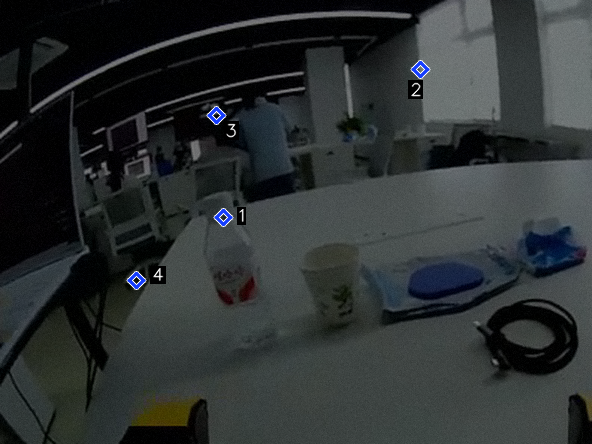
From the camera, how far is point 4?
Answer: 9.0 feet
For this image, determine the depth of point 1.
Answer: 1.1 feet
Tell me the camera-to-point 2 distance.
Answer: 13.7 feet
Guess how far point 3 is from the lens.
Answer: 10.7 feet
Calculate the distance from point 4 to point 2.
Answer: 15.1 feet
